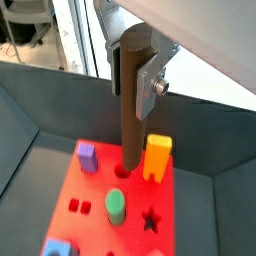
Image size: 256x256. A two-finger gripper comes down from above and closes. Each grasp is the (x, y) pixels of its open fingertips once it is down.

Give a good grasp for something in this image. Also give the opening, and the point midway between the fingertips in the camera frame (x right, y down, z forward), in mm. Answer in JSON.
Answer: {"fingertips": [[101, 213], [130, 205]], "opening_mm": 53, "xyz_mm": [-17, 112, 284]}

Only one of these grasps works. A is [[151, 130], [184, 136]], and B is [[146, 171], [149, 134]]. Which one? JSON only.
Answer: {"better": "B", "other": "misses"}

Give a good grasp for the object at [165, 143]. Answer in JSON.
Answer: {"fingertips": [[139, 149], [174, 159]]}

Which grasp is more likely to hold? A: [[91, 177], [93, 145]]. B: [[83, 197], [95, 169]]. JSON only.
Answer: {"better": "A", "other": "finger_hits_object"}

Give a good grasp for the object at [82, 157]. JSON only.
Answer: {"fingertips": [[72, 152], [105, 166]]}

